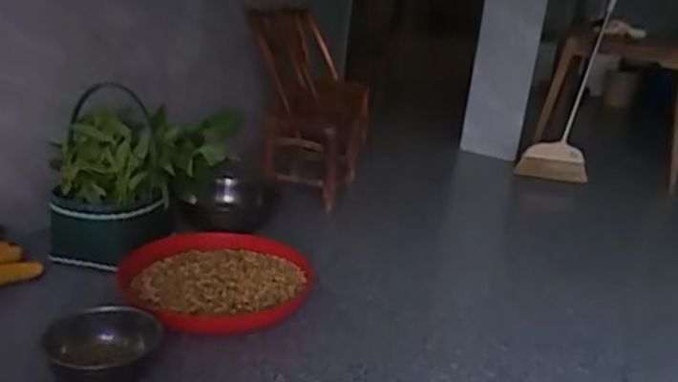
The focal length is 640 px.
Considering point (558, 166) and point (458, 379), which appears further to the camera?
point (558, 166)

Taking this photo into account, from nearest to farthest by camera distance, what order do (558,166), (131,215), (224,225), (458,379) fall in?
(458,379) → (131,215) → (224,225) → (558,166)

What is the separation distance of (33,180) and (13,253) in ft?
0.584

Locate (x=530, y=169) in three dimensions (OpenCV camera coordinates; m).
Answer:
(0.681, -0.076, 2.288)

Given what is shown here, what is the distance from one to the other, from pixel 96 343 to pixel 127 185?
390mm

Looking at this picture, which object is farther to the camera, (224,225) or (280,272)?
(224,225)

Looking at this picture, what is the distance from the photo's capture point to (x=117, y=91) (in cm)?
146.7

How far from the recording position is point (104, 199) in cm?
146.5

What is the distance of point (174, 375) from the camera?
1.185 m

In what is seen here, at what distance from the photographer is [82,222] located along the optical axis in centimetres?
143.6

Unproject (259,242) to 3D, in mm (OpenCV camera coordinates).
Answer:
(-196, 125, 1578)

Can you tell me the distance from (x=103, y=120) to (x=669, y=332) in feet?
4.673

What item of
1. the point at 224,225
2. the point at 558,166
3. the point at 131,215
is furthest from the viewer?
the point at 558,166

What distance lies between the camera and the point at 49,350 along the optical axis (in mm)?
1144

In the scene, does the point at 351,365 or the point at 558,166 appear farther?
the point at 558,166

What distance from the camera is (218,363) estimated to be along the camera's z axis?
4.072ft

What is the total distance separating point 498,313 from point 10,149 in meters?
1.210

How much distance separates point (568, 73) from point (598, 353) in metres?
1.472

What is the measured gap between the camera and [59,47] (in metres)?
1.415

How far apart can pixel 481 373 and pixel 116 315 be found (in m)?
0.725

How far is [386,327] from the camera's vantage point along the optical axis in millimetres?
1503

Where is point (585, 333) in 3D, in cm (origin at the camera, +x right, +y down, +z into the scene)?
(57.4, 33.2, 149.6)

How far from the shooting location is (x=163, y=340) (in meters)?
1.259
